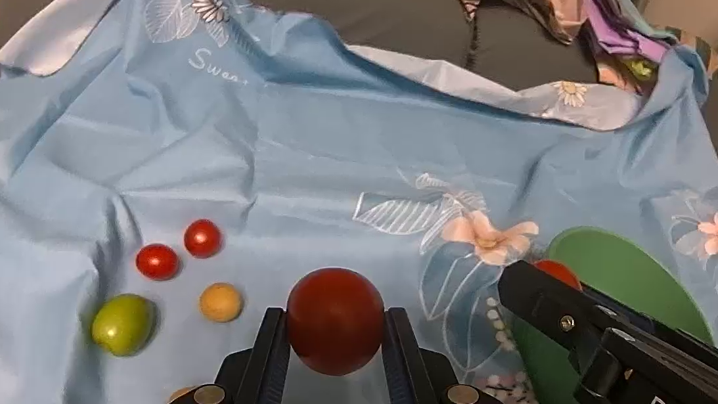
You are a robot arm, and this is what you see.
Question: Work out how far the green fruit at (121, 325) is from the camera's viewpoint. Measure in centimeters.
Answer: 20.6 cm

Question: From where the camera stands, is the small orange fruit at (220, 302) or the bowl closer?
Answer: The small orange fruit

Question: Measure the width of the small orange fruit at (220, 302) from the image. Measure in centimeters.
Answer: 3.0 cm

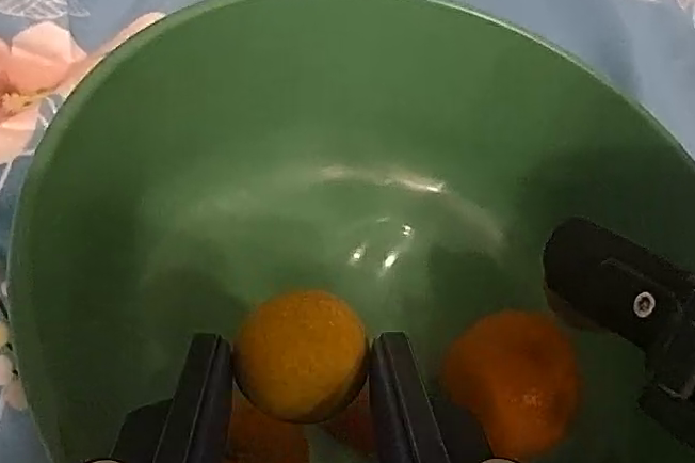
Question: Work out how far the green bowl is from the camera's viewpoint. Measure in centimeters.
Answer: 18.1 cm

Question: From where the camera stands, is the round yellow fruit at (302, 354) or the orange fruit at (510, 380) closer?
Answer: The round yellow fruit

Question: Measure the width of the round yellow fruit at (302, 354) from the image. Measure in centimeters.
Answer: 2.3 cm

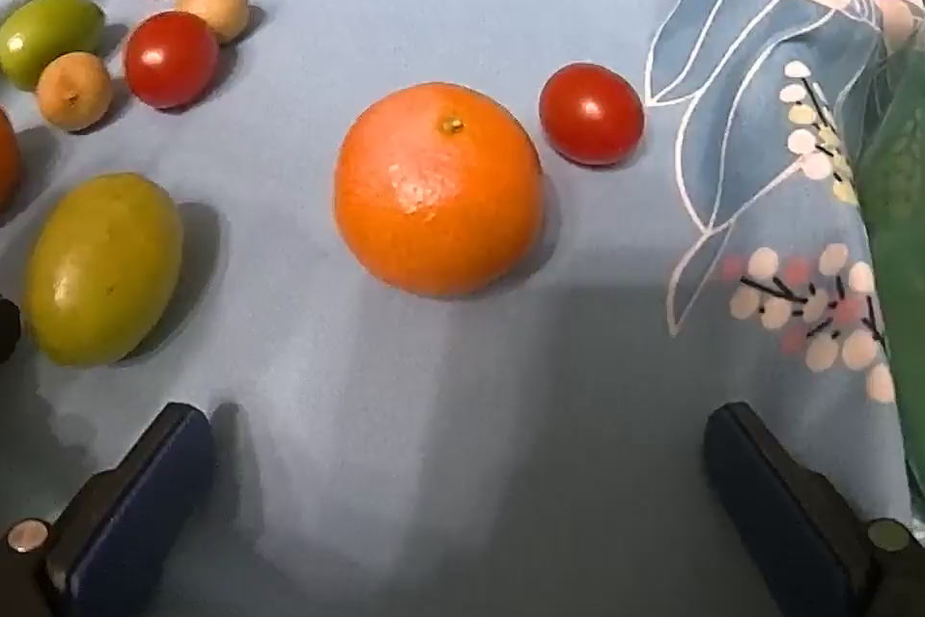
Question: Work out how far the cherry tomato is from the camera's viewpoint. Measure in centimeters.
Answer: 14.8 cm

Question: Measure the width of the larger orange from the image. Measure in centimeters.
Answer: 4.3 cm

